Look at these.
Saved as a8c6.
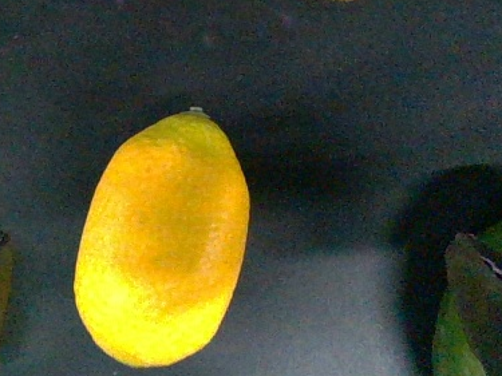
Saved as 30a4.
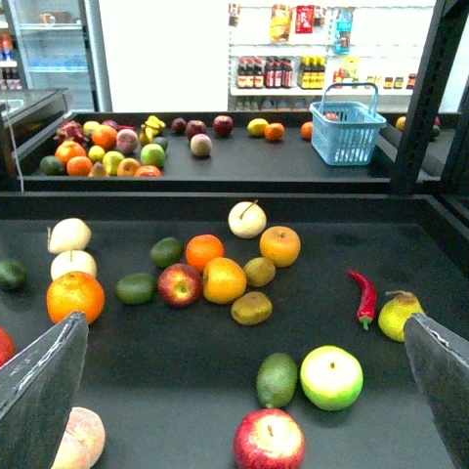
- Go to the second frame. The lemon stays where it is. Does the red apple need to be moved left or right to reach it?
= right
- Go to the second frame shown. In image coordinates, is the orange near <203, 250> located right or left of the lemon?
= left
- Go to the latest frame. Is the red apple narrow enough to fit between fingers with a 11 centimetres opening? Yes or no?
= yes
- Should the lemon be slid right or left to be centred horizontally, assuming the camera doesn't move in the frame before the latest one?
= right
